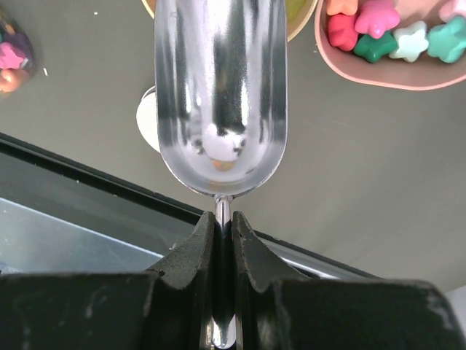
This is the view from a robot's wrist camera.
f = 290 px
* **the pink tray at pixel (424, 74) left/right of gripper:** right
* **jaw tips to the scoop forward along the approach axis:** 0.5 inches
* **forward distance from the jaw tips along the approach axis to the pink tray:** 3.1 inches
